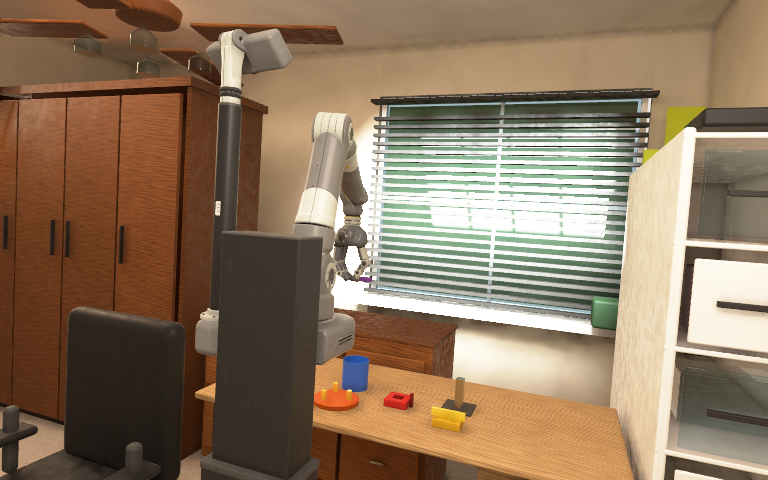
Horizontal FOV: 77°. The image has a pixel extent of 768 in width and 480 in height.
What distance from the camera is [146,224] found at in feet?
8.912

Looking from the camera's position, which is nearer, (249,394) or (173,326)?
(249,394)

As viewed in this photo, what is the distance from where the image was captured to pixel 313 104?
380.4 centimetres

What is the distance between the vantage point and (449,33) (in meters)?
3.210

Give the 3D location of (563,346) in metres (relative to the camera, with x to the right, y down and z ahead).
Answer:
(1.181, 0.701, 3.182)

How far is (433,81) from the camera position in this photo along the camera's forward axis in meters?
3.453

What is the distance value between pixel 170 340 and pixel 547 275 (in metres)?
2.307

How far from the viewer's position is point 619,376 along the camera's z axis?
2.196m

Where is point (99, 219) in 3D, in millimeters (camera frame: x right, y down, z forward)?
(-1675, -121, 2847)

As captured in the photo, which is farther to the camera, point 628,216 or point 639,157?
point 639,157

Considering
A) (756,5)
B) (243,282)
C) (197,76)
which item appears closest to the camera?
(243,282)

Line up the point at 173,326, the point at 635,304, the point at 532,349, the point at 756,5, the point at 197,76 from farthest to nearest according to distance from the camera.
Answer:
the point at 197,76 > the point at 532,349 > the point at 756,5 > the point at 635,304 > the point at 173,326

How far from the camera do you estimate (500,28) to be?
307.5cm

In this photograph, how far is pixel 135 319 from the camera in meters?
1.603

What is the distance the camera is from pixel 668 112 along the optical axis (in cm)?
289.0

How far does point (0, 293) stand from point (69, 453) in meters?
2.091

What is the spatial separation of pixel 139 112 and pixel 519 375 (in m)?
2.876

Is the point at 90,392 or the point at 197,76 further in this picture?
the point at 197,76

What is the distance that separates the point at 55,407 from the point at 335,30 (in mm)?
2861

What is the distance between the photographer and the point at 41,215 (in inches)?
119.15

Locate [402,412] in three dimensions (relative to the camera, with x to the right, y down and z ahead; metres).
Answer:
(0.069, 0.644, 1.804)

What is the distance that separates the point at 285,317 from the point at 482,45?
2.919 meters

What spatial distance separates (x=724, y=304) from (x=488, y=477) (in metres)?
0.849
